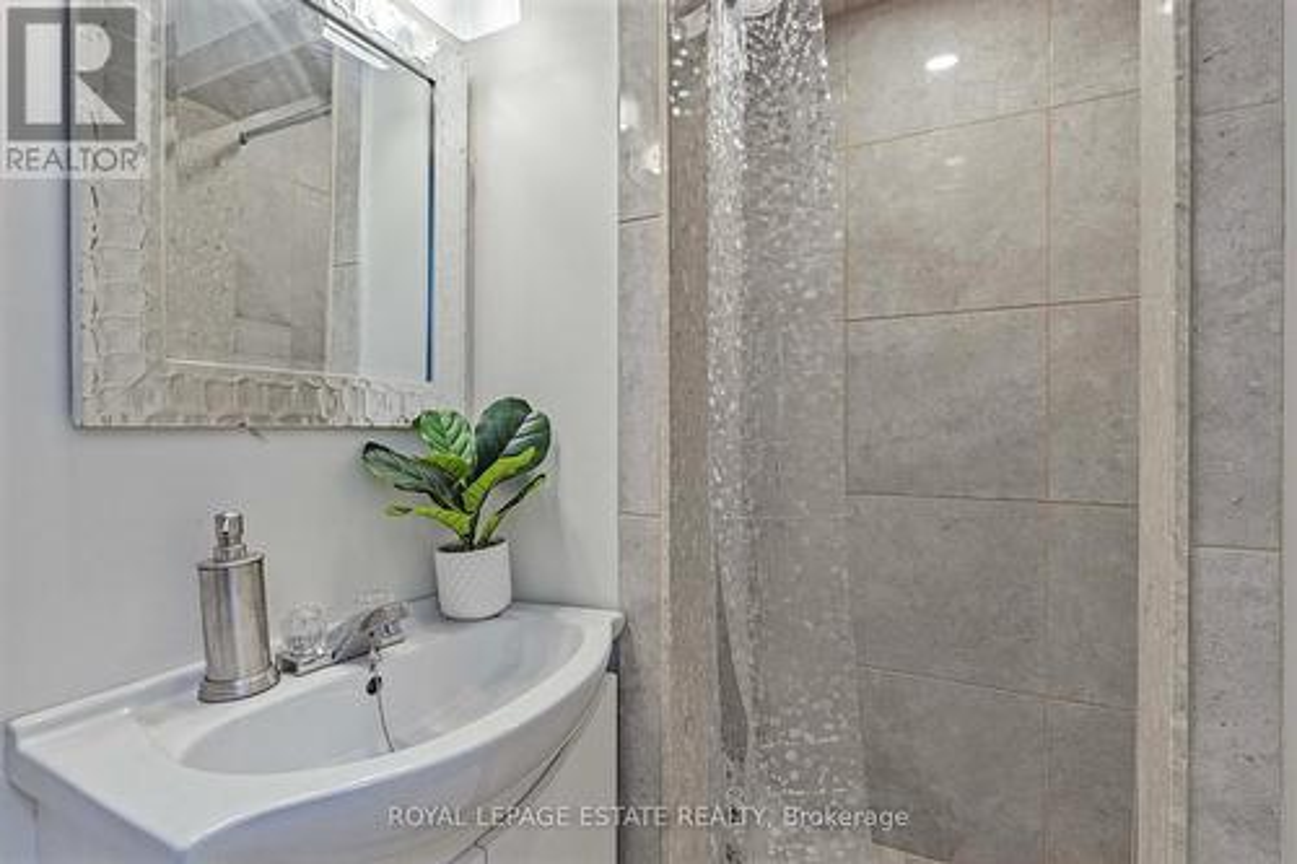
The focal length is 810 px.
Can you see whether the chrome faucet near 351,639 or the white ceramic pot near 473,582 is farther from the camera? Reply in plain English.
Comparing the chrome faucet near 351,639 with the white ceramic pot near 473,582, the object at greater depth is the white ceramic pot.
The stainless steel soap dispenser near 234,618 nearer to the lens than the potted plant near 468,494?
yes
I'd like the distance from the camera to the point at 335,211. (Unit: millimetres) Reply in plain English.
The camera sees the point at 335,211 at a depth of 963 mm.
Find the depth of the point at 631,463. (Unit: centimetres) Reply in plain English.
The depth of the point at 631,463 is 101.7 cm.
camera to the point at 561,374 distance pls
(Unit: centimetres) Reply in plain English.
The range from the camera to the point at 561,374 is 106.7 cm.
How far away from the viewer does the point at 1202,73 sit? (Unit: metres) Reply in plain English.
In camera coordinates, the point at 1202,73 has a depth of 0.748 m.
